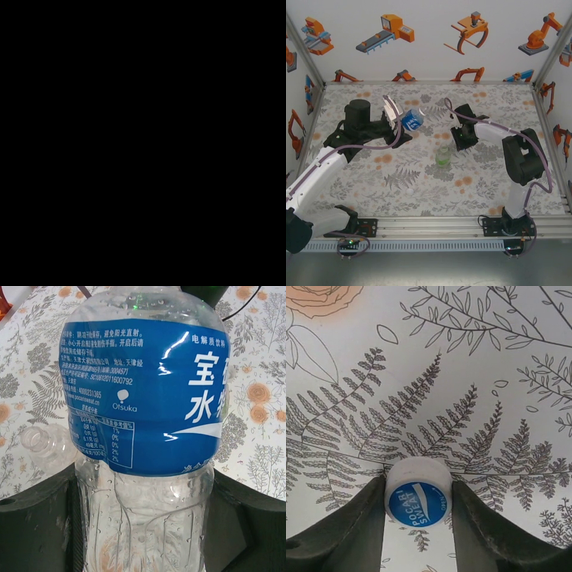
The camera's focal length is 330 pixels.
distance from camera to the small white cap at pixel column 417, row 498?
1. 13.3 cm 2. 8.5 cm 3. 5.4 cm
1. 13.3 cm
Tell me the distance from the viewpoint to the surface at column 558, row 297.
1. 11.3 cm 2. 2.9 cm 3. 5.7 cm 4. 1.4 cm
1. 11.3 cm
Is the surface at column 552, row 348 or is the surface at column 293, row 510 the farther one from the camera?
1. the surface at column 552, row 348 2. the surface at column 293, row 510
2. the surface at column 293, row 510
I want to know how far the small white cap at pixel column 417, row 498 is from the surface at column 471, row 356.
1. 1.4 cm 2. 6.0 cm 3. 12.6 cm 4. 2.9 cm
2. 6.0 cm
